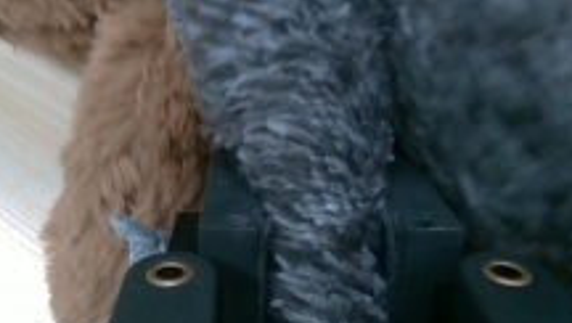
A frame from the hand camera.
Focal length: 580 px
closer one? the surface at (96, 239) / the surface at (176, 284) surface at (176, 284)
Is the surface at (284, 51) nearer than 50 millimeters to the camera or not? no
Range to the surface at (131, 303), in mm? 66
